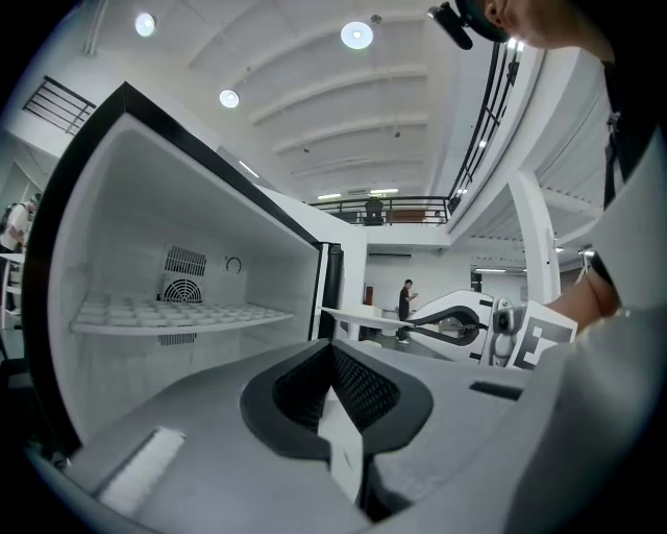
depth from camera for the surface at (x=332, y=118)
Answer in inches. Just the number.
135.7
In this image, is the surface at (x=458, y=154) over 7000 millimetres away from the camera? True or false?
false
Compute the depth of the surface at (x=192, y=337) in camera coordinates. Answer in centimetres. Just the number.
25.2
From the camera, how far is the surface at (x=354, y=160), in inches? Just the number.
187.3
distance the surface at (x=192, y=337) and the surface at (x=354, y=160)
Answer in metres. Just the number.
5.908
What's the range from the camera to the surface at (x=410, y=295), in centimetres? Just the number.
396.4
